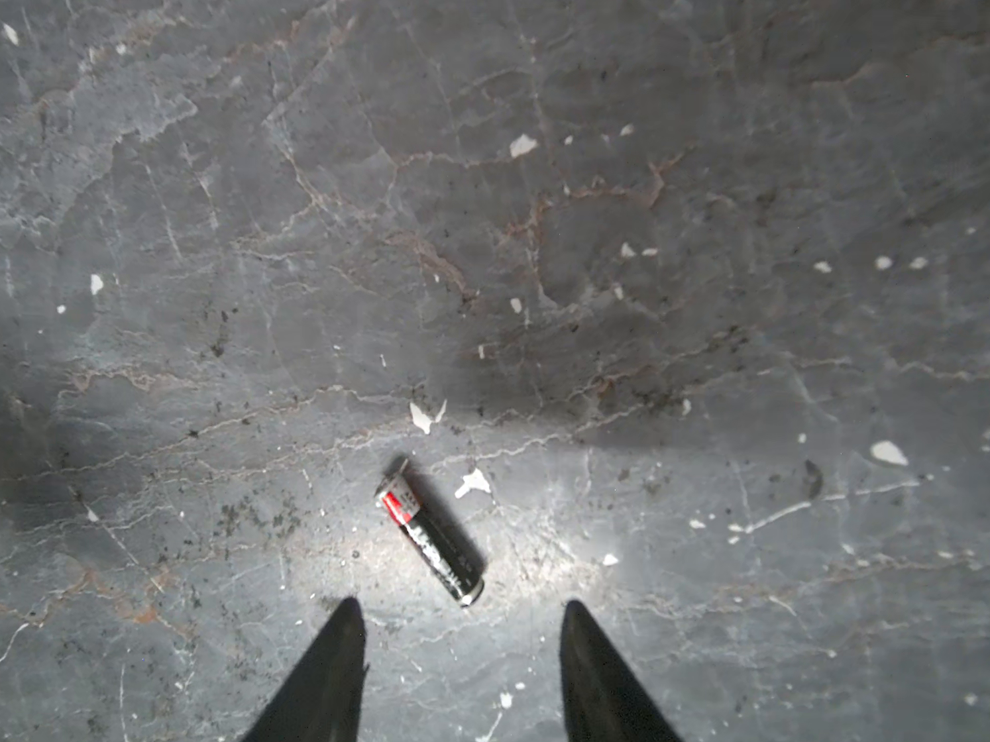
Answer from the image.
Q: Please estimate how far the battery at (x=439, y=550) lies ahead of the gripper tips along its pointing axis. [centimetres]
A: 3.8
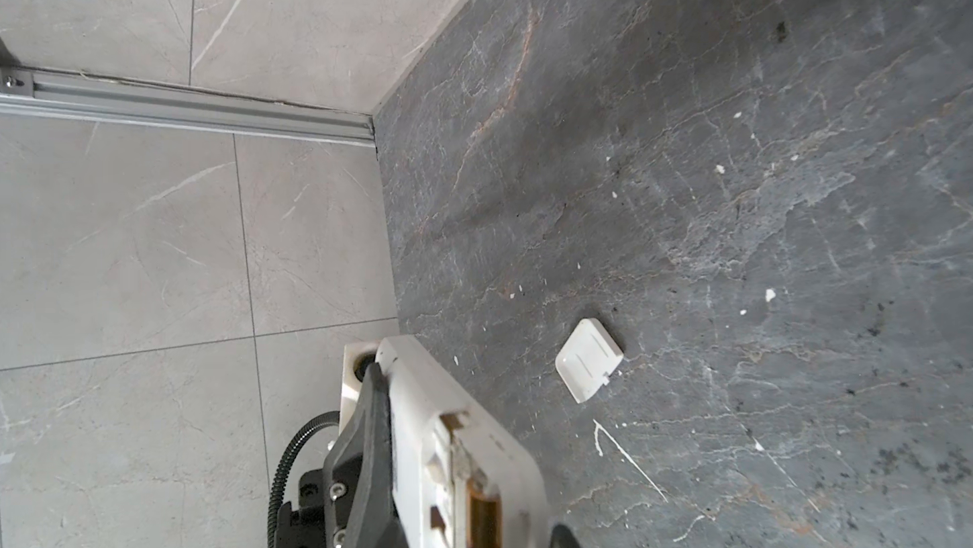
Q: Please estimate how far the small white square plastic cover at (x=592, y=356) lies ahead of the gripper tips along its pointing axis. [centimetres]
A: 20.9
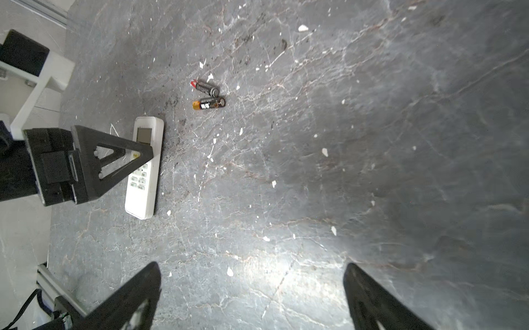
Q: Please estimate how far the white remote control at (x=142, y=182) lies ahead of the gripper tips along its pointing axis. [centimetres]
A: 15.8
